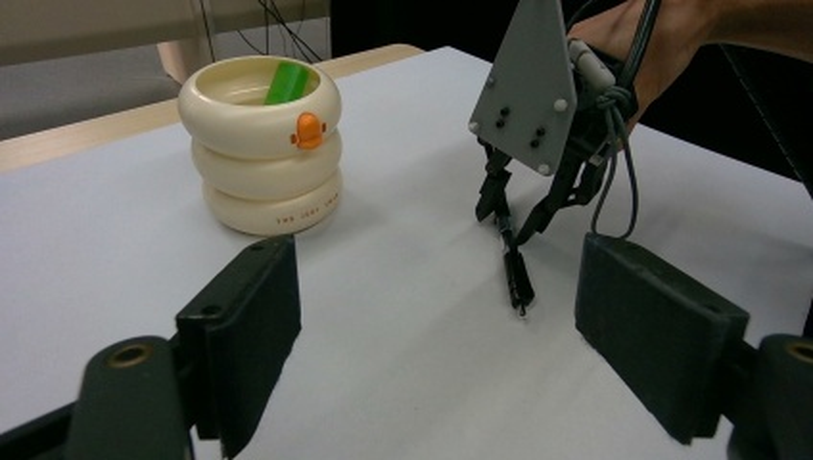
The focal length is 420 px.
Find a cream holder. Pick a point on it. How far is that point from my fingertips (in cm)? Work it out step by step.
Where the fingertips would meet: at (441, 257), depth ≈ 11.4 cm
Cream holder: at (267, 148), depth ≈ 24.7 cm
Ahead = object depth - fingertip depth = 24.7 - 11.4 = 13.3 cm
Right of the fingertips ≈ -9.2 cm
Down from the fingertips ≈ -5.6 cm
Total distance = sqrt(ahead^2 + right^2 + down^2) = sqrt(13.3^2 + (-9.2)^2 + (-5.6)^2) = 17.1 cm
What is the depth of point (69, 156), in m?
0.35
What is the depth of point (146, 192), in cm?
32.7
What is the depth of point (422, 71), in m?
0.56
